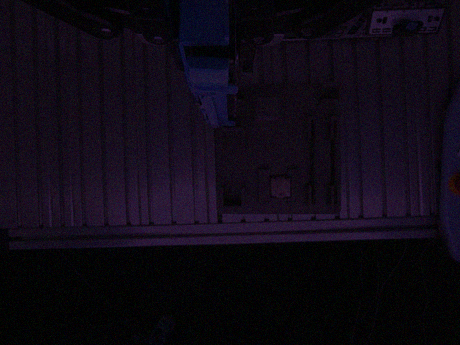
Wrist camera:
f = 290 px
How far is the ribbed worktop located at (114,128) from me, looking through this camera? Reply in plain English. The ribbed worktop located at (114,128) sits about 0.498m away.
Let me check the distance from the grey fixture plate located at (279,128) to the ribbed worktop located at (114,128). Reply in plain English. approx 0.286m
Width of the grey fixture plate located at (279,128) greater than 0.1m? Yes.
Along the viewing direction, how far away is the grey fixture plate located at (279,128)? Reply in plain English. Its depth is about 0.476m.
